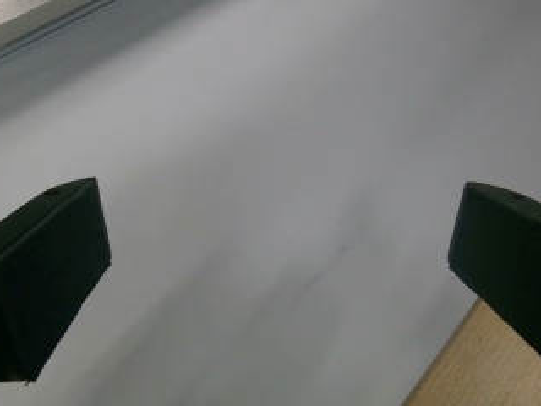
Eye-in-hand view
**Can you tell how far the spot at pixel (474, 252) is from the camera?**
Roughly 3.3 in.

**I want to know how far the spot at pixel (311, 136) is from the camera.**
Roughly 6.5 in.

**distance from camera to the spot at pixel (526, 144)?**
Roughly 6.7 in.

